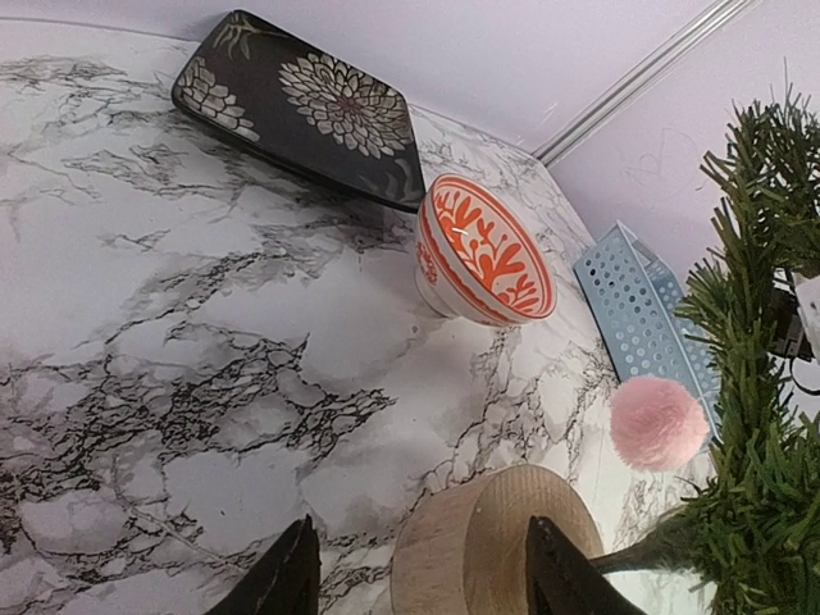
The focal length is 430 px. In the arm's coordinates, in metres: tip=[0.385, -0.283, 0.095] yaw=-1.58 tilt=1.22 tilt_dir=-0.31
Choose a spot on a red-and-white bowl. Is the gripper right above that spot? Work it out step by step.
Red-and-white bowl: at (463, 227)
Where the gripper would land: (281, 562)
Offset right in the image ≈ 0.089 m
Offset up in the image ≈ 0.236 m
Image right, in the arm's axes = (cos(yaw), sin(yaw)) = (cos(-1.58), sin(-1.58)) = (-0.009, -1.000)
Image up, in the arm's axes = (-sin(yaw), cos(yaw)) = (1.000, -0.009)
Move = offset right * image right + offset up * image up = 0.089 * (-0.009, -1.000) + 0.236 * (1.000, -0.009) = (0.235, -0.091) m
Goal = tip + move = (0.385, -0.283) + (0.235, -0.091) = (0.620, -0.374) m
Distance to move = sqrt(0.235^2 + (-0.091)^2) = 0.252 m
Lined up (within 0.02 m)? 0.252 >= 0.02, so no
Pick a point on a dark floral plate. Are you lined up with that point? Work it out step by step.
Dark floral plate: at (286, 101)
Where the gripper would land: (281, 562)
Offset right in the image ≈ -0.068 m
Offset up in the image ≈ 0.300 m
Image right, in the arm's axes = (cos(yaw), sin(yaw)) = (cos(-1.58), sin(-1.58)) = (-0.009, -1.000)
Image up, in the arm's axes = (-sin(yaw), cos(yaw)) = (1.000, -0.009)
Move = offset right * image right + offset up * image up = -0.068 * (-0.009, -1.000) + 0.300 * (1.000, -0.009) = (0.301, 0.065) m
Goal = tip + move = (0.385, -0.283) + (0.301, 0.065) = (0.686, -0.218) m
Distance to move = sqrt(0.301^2 + 0.065^2) = 0.308 m
Lined up (within 0.02 m)? 0.308 >= 0.02, so no
